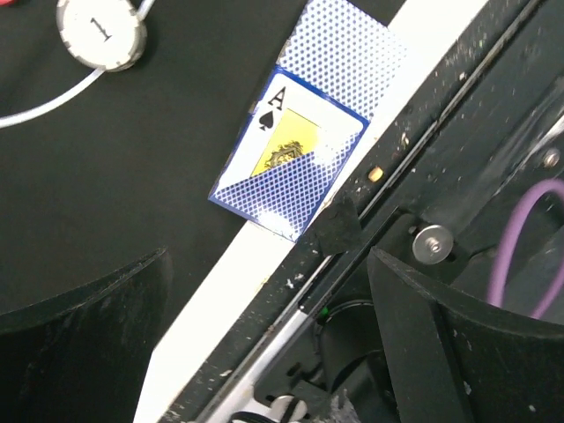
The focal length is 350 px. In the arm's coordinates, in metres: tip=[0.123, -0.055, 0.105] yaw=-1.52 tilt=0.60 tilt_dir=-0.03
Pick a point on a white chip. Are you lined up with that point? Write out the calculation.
White chip: pixel (102, 31)
Spot straight below the gripper: (268, 213)
Gap right in the image ≈ -0.085 m
Gap up in the image ≈ 0.102 m
Image right, in the arm's axes = (cos(yaw), sin(yaw)) = (cos(-1.52), sin(-1.52)) = (0.051, -0.999)
Image up, in the arm's axes = (-sin(yaw), cos(yaw)) = (0.999, 0.051)
Move = gap right × image right + gap up × image up = -0.085 × (0.051, -0.999) + 0.102 × (0.999, 0.051) = (0.098, 0.090) m
Goal = tip + move = (0.123, -0.055) + (0.098, 0.090) = (0.221, 0.035) m
Distance to move = √(0.098² + 0.090²) = 0.133 m
Lined up (within 0.02 m)? 0.133 ≥ 0.02, so no
